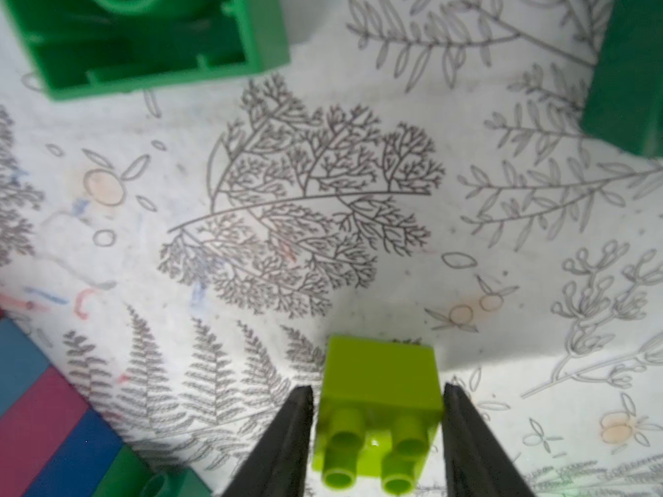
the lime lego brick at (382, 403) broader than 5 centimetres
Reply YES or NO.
NO

